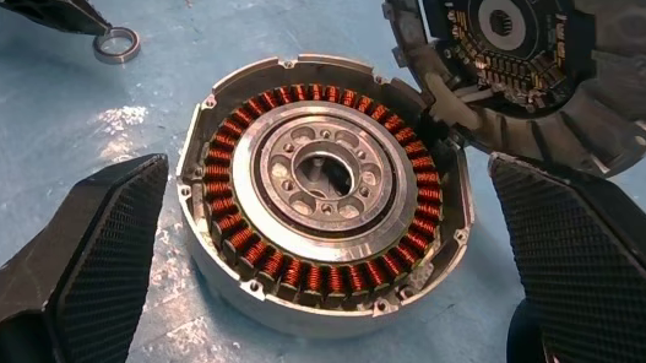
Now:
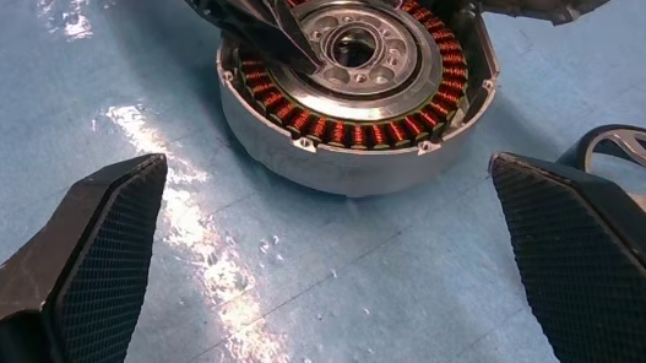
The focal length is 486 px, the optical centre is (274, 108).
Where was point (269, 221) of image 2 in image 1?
[217, 350]
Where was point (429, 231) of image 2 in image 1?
out of view
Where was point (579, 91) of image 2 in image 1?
hidden
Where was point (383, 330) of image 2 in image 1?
out of view
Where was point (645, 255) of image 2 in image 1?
on the gripper
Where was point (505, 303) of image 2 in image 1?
out of view
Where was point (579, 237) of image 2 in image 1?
on the gripper
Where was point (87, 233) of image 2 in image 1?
on the gripper
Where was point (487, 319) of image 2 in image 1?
out of view
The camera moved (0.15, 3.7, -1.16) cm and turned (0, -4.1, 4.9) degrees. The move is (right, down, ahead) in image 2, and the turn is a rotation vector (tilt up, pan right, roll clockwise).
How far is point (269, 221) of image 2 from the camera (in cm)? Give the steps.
In image 1: (217, 350)
Lens distortion: small
With the camera's turn undone = (217, 350) rotated by (0, 4.1, -4.9) degrees = (273, 351)
Parallax in y = 351 - 221 = 130 px
Pixels from centre = 351 - 108 = 243 px
Depth = (focal length × move down - pixels from centre × move ahead) / parallax = (486 × 3.7 - 243 × (-1.16)) / 130 = (1798.2 - (-281.88)) / 130 = 2080.08 / 130 = 16.0 cm
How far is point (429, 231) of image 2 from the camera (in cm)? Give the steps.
In image 1: out of view, so can't triangulate
Depth by eye ≈ 15.5 cm
